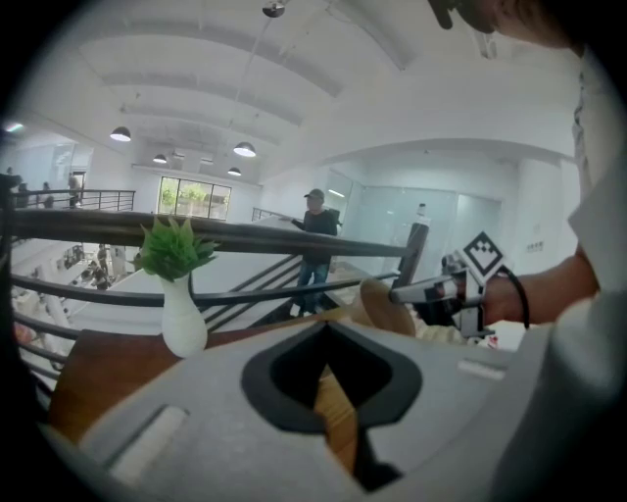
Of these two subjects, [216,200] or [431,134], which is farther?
[216,200]

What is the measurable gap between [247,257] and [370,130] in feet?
8.100

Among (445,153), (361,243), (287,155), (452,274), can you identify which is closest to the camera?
(452,274)

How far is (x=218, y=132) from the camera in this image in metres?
3.653

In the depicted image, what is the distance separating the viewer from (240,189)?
5811mm

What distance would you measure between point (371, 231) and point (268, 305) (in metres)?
3.203

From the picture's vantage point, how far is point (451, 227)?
99.18 inches

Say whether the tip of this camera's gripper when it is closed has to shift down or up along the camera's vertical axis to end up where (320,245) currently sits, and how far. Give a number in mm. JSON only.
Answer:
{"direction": "up", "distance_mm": 61}

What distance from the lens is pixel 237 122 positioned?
3.346 metres

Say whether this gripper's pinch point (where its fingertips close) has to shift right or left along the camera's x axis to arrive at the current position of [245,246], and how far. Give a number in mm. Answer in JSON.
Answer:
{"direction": "left", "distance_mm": 230}

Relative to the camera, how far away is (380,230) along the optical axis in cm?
381.0

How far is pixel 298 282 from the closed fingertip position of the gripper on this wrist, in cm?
234.2

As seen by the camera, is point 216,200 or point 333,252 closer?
point 333,252

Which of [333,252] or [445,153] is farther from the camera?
[445,153]

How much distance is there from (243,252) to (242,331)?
23.7 cm

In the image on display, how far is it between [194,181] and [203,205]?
1064 millimetres

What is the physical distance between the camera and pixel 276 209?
4782mm

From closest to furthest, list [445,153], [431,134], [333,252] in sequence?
[333,252] < [431,134] < [445,153]

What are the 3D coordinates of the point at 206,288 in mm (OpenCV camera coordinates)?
(-1534, 547, 1625)

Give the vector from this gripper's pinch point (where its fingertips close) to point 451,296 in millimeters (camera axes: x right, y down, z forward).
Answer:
(189, 22, 69)

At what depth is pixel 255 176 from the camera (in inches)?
234.58

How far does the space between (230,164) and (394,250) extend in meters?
7.079

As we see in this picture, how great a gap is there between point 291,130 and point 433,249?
5029 mm

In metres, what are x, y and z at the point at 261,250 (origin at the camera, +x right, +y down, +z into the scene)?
(-0.188, 0.009, 0.435)

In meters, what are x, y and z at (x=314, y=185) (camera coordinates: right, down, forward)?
(-0.170, -1.421, 3.257)

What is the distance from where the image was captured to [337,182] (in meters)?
3.742

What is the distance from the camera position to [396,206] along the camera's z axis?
11.461 ft
